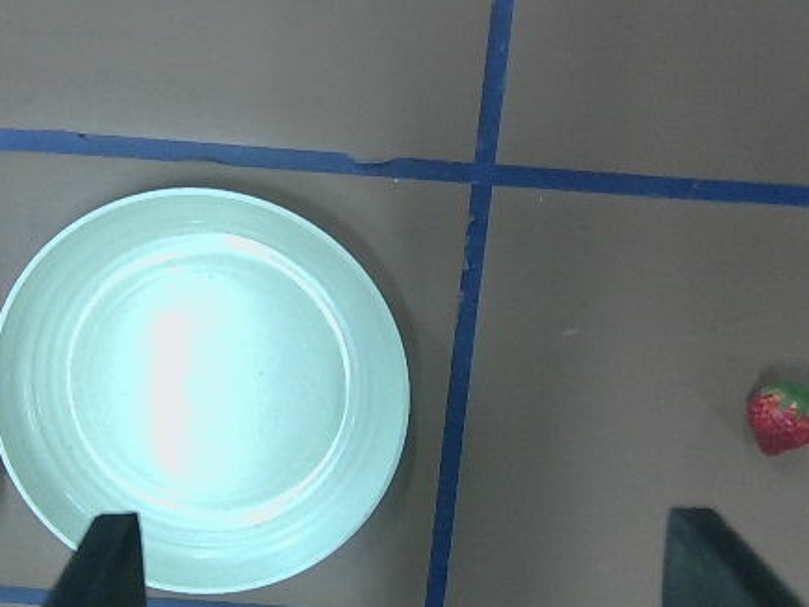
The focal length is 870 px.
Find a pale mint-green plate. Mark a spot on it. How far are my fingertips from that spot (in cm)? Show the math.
Where the fingertips would meet: at (401, 532), depth: about 15.9 cm
Pale mint-green plate: at (199, 370), depth: about 42.2 cm
Ahead = object depth - fingertip depth = 42.2 - 15.9 = 26.3 cm
Right of the fingertips: about -7.9 cm
Down from the fingertips: about -1.5 cm
Total distance = sqrt(ahead^2 + right^2 + down^2) = sqrt(26.3^2 + (-7.9)^2 + (-1.5)^2) = 27.5 cm
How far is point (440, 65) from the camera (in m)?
0.40
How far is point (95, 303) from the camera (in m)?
0.41
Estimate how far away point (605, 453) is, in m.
0.44
